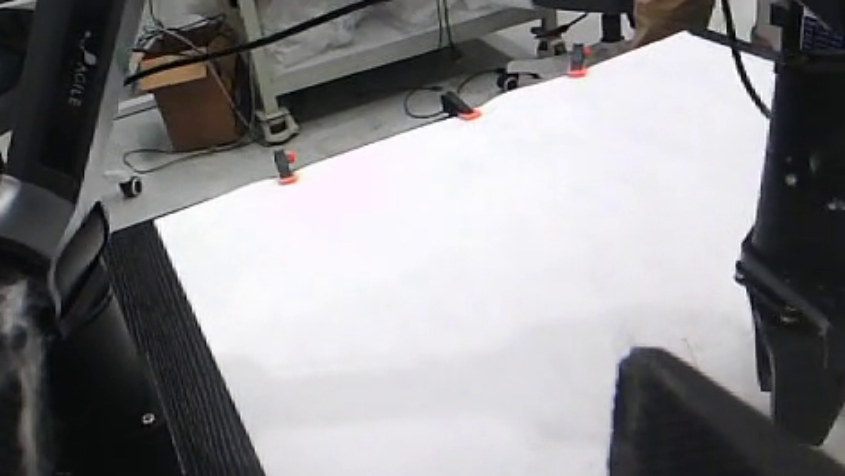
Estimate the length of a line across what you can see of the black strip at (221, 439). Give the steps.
Actual span ≈ 4.1 cm
Edges: (182, 456), (245, 430)
Span in pixels = √((245 - 182)² + (456 - 430)²) = 68 px
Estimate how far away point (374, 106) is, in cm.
292.1
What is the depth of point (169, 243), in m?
0.805
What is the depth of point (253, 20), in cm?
278.2
